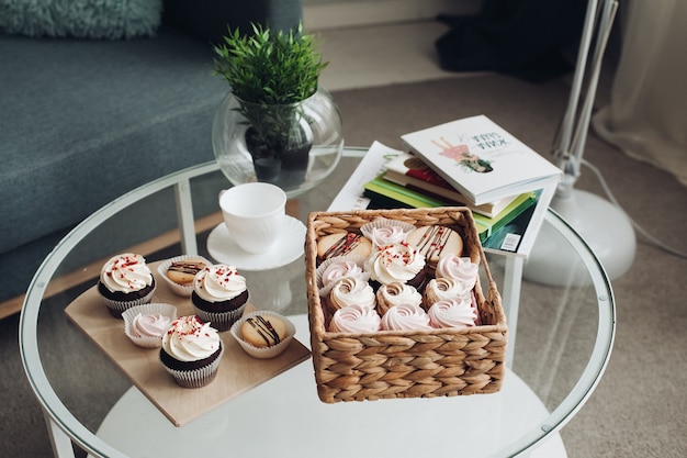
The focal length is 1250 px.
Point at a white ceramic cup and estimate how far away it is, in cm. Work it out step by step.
Position in the image: (254, 214)
Opposite edges: (248, 183), (260, 254)
Size in pixels = √((260 - 248)² + (254 - 183)²) = 72 px
True size ≈ 9.0 cm
Distance = focal length × true size / size in pixels = 1250 × 9.0 / 72 = 156.2 cm
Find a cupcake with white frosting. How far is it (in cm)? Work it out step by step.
Position in the image: (191, 352)
Opposite edges: (186, 316), (196, 387)
Size in pixels = √((196 - 186)² + (387 - 316)²) = 72 px
True size ≈ 7.8 cm
Distance = focal length × true size / size in pixels = 1250 × 7.8 / 72 = 135.4 cm
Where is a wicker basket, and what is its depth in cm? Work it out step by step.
Position in the image: (406, 348)
Opposite edges: (305, 274), (500, 379)
Size in pixels = √((500 - 305)² + (379 - 274)²) = 221 px
True size ≈ 23.5 cm
Distance = focal length × true size / size in pixels = 1250 × 23.5 / 221 = 132.9 cm
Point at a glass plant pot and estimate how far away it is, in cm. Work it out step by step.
Position in the image: (279, 142)
Opposite edges: (212, 142), (342, 142)
Size in pixels = 342 - 212 = 130 px
True size ≈ 17.1 cm
Distance = focal length × true size / size in pixels = 1250 × 17.1 / 130 = 164.4 cm
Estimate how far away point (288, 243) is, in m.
1.614
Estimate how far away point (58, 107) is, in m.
1.922
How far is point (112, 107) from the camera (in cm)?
193.0
